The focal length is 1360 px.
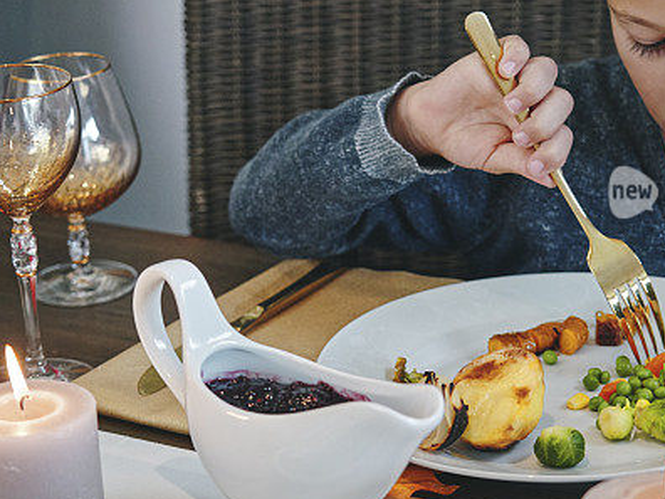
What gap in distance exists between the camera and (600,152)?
1.43m

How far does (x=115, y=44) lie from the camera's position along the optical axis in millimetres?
2718

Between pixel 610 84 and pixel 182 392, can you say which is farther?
pixel 610 84

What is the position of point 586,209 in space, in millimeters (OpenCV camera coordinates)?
(263, -42, 1411)

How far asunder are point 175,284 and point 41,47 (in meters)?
2.08

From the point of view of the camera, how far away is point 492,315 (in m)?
1.14

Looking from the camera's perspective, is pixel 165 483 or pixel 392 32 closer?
pixel 165 483

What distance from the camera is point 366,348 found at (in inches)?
42.1

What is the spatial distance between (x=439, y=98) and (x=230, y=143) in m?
0.45

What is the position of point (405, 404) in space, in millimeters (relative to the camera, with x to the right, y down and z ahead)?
(40, 85, 754)

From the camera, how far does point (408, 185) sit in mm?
1408

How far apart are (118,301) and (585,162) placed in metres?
0.52

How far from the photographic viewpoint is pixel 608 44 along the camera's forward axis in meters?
1.53

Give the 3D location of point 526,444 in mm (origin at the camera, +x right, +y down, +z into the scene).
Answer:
(129, 130, 916)

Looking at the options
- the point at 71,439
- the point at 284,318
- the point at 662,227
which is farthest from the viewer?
the point at 662,227

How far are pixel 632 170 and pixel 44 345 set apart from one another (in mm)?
635

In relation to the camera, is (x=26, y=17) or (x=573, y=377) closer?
(x=573, y=377)

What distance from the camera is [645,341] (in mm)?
1057

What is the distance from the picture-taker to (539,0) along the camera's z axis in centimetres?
154

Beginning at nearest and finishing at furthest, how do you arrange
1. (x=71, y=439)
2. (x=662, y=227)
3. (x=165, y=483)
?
1. (x=71, y=439)
2. (x=165, y=483)
3. (x=662, y=227)

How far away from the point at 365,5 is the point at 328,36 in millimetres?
60

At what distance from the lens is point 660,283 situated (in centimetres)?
117

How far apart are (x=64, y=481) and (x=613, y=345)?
0.49m
